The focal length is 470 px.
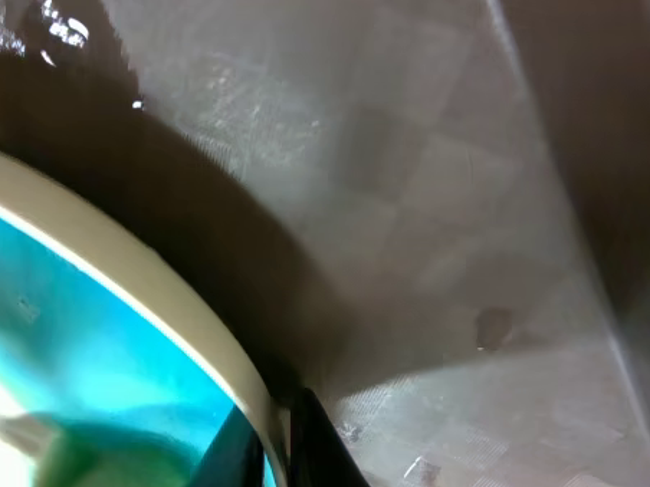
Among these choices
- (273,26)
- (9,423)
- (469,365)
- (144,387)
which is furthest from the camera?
(9,423)

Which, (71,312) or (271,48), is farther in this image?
(71,312)

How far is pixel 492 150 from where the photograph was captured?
65mm

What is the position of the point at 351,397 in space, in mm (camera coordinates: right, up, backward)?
(5, -31, -97)

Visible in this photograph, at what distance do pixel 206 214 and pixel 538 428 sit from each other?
7.1 centimetres

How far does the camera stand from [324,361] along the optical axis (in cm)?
9.4

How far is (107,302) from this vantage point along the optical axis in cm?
9.5

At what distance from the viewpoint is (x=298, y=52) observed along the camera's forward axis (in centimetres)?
6.4

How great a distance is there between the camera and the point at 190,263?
0.09 metres

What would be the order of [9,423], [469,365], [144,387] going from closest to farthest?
[469,365], [144,387], [9,423]

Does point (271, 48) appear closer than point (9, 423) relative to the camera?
Yes

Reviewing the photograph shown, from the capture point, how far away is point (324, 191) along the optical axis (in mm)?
74

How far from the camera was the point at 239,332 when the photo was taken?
3.75 inches

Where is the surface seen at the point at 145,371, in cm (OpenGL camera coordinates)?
(-4.2, -3.0, -10.5)

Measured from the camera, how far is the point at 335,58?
63 millimetres

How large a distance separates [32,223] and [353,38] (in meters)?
0.06

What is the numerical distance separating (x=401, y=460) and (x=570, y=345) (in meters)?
0.05

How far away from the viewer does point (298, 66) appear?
65mm

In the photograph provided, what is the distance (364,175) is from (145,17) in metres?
0.04

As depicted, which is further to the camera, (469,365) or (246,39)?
(469,365)

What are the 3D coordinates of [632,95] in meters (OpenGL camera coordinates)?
(0.036, 0.017, -0.058)

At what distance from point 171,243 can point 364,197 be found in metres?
0.04
